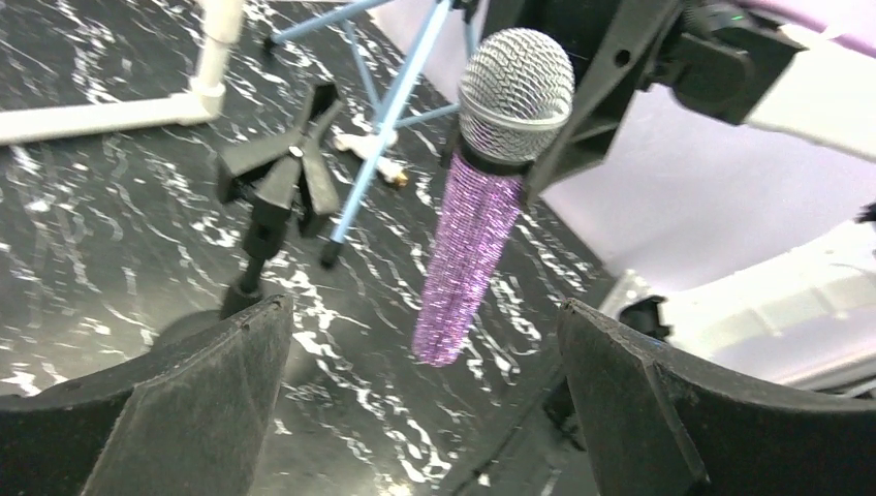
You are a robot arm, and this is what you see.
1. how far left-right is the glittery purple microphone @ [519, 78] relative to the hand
I'd say 3.8 centimetres to the right.
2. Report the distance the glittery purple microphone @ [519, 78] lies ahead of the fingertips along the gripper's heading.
It's 8.7 centimetres.
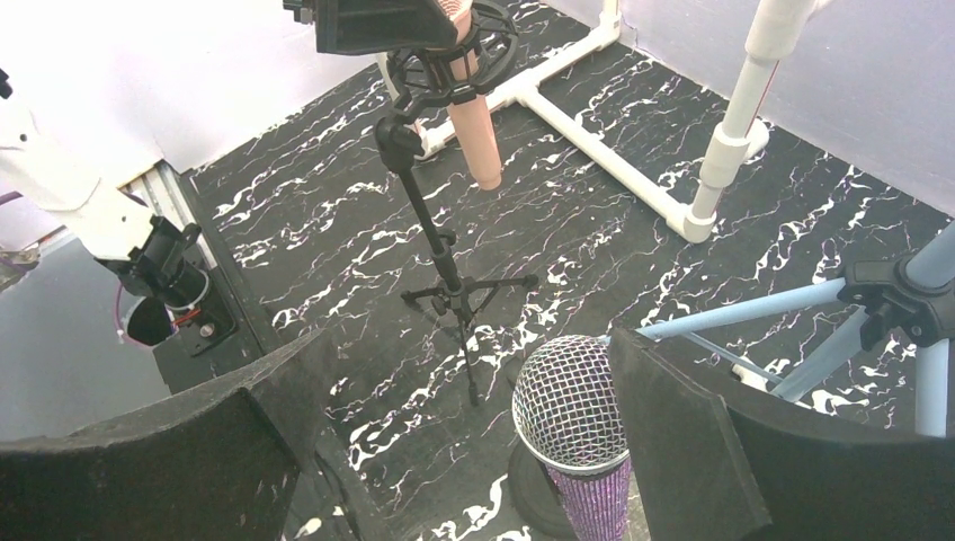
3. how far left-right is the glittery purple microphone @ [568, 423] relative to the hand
I'd say 3.2 centimetres to the right.
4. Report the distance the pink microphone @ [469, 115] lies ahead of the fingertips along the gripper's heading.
It's 26.6 centimetres.
